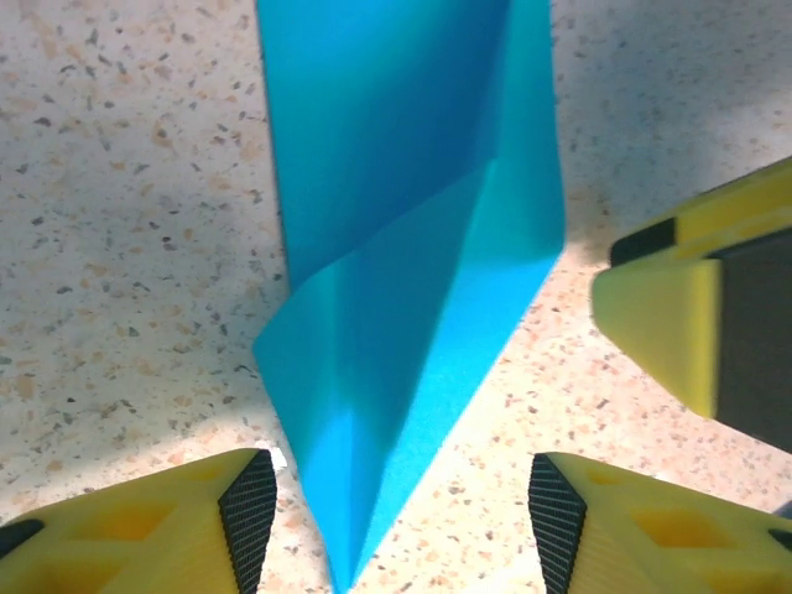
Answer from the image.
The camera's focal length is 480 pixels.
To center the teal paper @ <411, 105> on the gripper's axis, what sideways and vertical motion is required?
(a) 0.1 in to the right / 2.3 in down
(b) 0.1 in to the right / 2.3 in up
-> (b) 0.1 in to the right / 2.3 in up
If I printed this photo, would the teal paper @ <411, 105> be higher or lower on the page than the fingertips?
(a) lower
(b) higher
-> (b) higher
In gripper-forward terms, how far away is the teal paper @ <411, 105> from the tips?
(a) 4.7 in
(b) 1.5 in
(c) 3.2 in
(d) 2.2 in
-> (c) 3.2 in
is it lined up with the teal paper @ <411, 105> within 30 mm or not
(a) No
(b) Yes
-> (a) No
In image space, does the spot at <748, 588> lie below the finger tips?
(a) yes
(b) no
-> (a) yes
